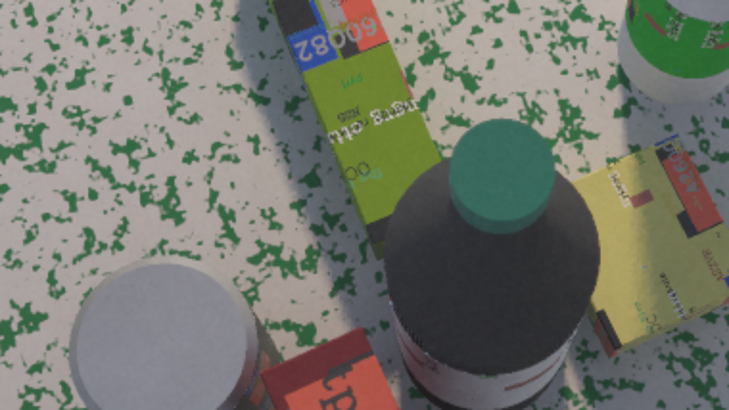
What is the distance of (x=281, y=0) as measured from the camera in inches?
29.85

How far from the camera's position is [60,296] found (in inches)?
30.34

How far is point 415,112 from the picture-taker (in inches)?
29.23

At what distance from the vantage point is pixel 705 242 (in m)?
0.732

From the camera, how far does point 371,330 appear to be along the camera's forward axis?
759 mm

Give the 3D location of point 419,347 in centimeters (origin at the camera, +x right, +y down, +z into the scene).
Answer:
(2.0, 5.2, 60.6)

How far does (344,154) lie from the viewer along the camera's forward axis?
739 millimetres

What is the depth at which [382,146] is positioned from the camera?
0.739 metres

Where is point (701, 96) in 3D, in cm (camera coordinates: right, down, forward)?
(15.9, -5.1, 76.9)

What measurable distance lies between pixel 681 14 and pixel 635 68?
0.306 ft

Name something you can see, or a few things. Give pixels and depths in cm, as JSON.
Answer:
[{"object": "bottle", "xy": [490, 271], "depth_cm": 52.3}]

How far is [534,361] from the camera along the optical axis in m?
0.589
